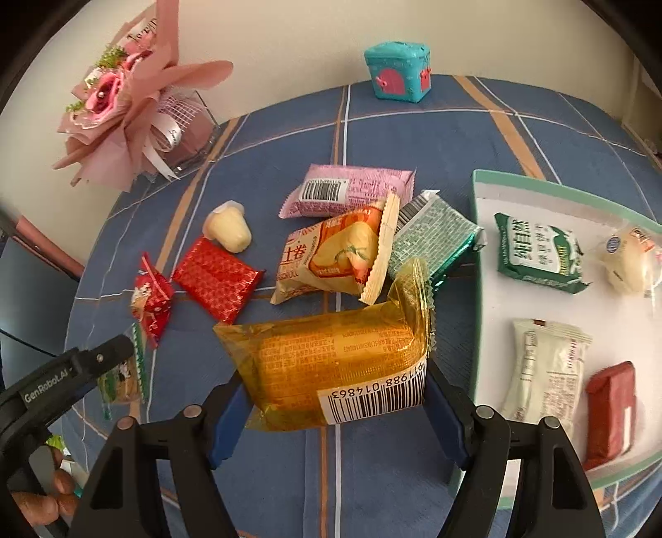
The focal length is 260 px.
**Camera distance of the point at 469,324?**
About 5.9 in.

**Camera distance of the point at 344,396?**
About 3.6 in.

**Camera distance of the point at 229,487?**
About 5.6 in.

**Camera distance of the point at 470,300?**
About 6.1 in.

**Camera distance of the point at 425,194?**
About 6.1 in.

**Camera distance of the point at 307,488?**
About 5.2 in.

